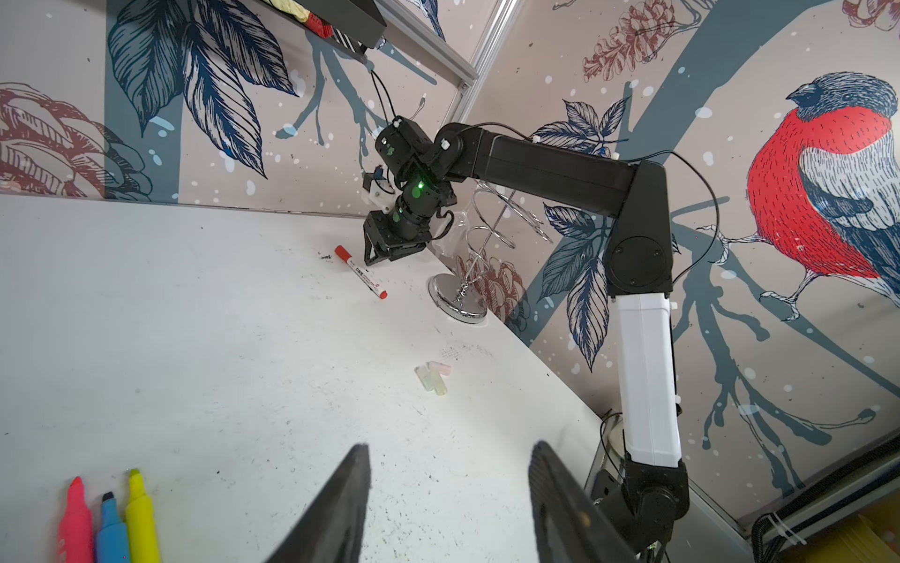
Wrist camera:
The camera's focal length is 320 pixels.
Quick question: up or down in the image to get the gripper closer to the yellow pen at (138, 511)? down
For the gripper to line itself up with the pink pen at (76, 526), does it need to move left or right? left
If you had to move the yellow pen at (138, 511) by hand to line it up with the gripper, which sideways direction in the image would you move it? right
